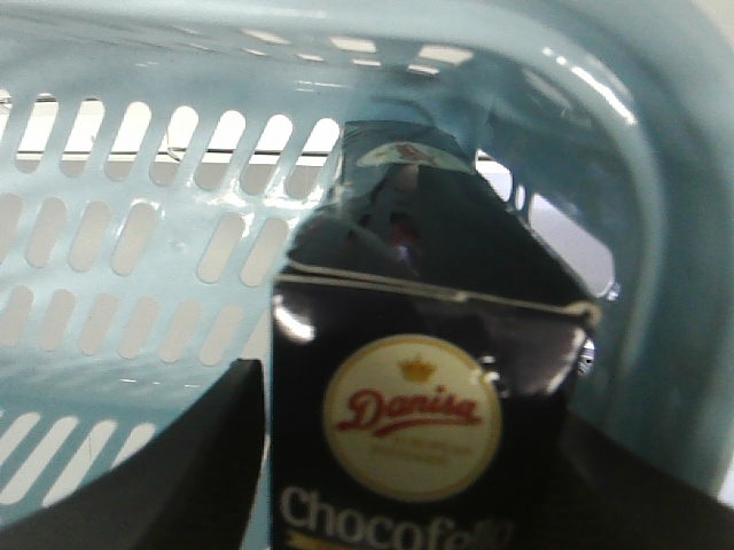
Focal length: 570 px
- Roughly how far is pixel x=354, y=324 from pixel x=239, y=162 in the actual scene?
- My estimate is 16.2 cm.
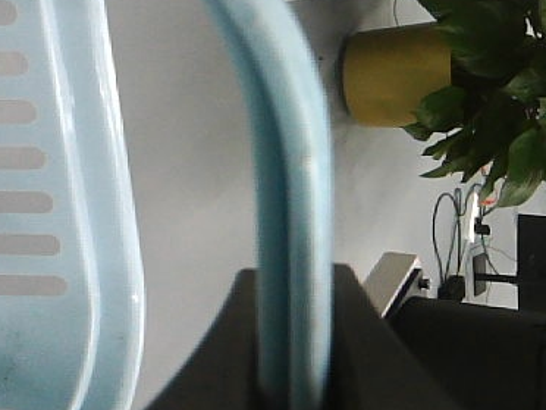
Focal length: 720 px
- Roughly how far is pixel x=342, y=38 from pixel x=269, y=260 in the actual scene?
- My estimate is 161.3 cm.
